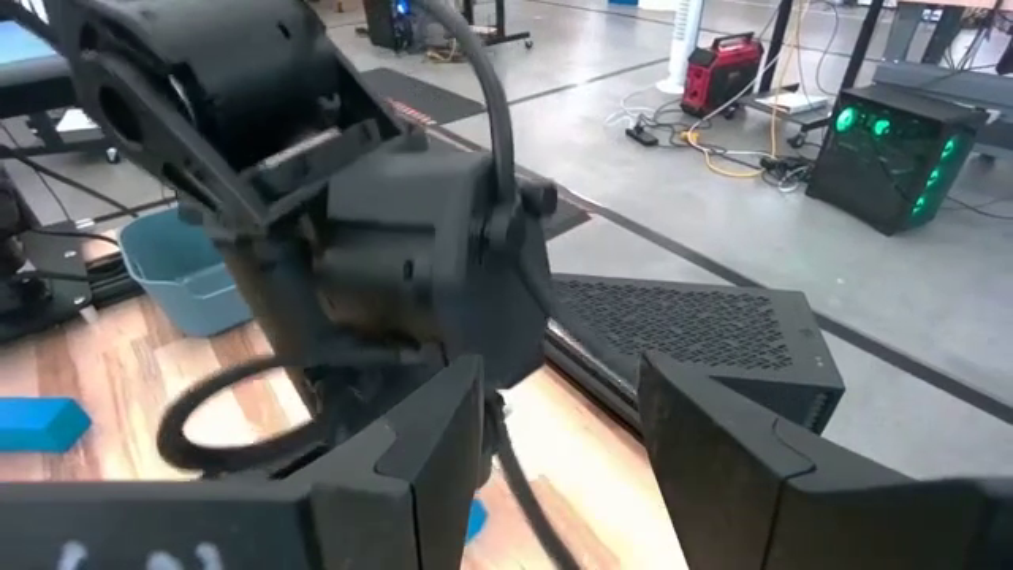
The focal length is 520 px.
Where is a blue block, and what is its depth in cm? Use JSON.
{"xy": [43, 421], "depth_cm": 37.9}
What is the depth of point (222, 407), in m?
0.422
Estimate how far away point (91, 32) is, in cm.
17.2
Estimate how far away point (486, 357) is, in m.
0.180
